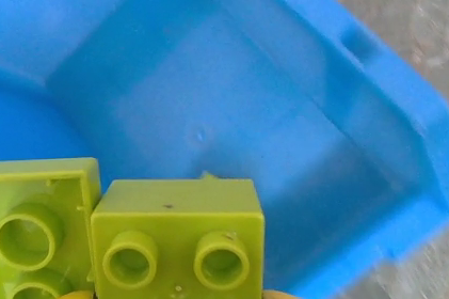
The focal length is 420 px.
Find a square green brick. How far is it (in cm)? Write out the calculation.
Pixel: (176, 281)
Opposite edges: (93, 270), (262, 270)
Span in pixels = 262 − 93 = 169 px
Actual span ≈ 3.3 cm
Distance = focal length × actual span ÷ span in pixels = 420 × 3.3 ÷ 169 = 8.2 cm
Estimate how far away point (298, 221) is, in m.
0.234
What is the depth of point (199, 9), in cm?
26.6
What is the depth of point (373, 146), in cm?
18.9
